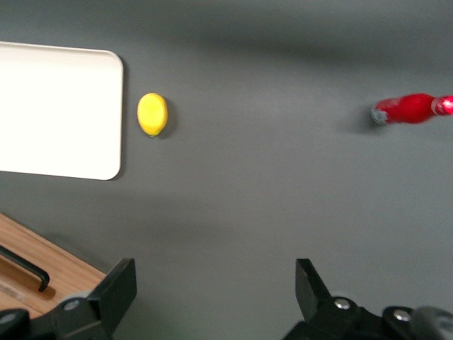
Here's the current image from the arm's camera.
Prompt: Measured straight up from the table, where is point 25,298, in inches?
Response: 6.3

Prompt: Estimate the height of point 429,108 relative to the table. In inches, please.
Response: 5.8

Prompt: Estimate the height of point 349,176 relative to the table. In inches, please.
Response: 0.0

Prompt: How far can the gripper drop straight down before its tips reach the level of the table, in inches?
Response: 17.5

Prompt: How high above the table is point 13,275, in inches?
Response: 5.3

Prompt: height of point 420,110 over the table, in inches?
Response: 5.3

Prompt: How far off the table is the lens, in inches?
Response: 23.2

